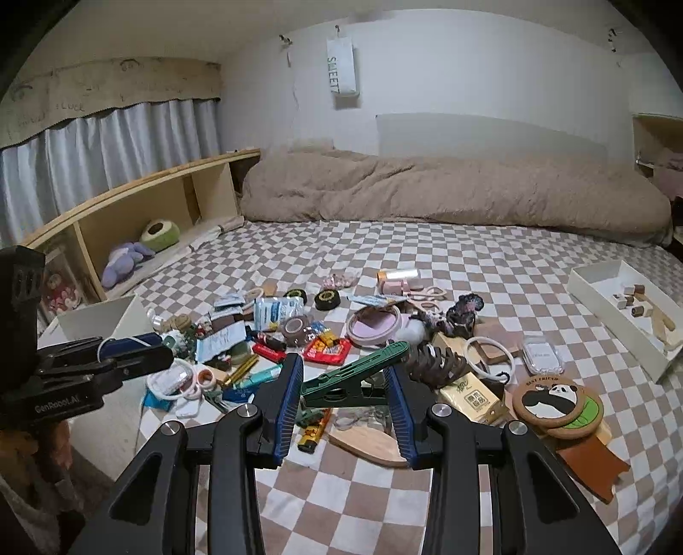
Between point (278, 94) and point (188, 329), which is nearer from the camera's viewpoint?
point (188, 329)

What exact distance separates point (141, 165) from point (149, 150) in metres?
0.09

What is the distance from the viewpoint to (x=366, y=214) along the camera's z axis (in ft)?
2.95

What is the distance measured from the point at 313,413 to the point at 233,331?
0.698ft

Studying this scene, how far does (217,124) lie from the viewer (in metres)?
1.17

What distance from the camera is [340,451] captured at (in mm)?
249

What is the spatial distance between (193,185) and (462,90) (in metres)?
1.31

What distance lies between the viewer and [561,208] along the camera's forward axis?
0.62 m

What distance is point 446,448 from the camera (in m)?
0.06

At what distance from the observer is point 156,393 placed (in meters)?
0.29

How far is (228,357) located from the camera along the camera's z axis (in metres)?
0.38

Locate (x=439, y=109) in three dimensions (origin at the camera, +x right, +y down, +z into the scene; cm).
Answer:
(41.3, -79.1, 87.6)

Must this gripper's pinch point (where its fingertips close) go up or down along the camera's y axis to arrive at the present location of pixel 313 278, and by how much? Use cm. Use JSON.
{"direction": "up", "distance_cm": 7.3}

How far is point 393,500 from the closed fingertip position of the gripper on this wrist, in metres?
0.18

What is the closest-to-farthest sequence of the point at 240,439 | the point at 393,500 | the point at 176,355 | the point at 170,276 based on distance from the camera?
the point at 240,439, the point at 393,500, the point at 176,355, the point at 170,276

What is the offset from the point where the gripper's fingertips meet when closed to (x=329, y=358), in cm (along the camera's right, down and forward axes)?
(-2.1, 5.7, 24.5)

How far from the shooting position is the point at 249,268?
670mm

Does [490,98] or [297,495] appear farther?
[490,98]

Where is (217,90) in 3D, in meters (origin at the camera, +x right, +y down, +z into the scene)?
(-0.711, -1.147, 1.025)

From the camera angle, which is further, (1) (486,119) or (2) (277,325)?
(1) (486,119)

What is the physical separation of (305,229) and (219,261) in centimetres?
31.9

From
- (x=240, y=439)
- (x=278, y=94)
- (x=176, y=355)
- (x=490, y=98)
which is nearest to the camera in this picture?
(x=240, y=439)

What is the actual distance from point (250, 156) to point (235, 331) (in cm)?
101.9

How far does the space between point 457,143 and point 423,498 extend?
1198mm

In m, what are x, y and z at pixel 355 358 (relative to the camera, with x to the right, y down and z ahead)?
(0.017, 0.094, 0.374)

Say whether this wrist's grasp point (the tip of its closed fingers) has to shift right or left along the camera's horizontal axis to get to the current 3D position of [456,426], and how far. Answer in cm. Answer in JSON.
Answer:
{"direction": "right", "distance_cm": 3.2}

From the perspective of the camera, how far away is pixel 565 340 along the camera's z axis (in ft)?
1.05
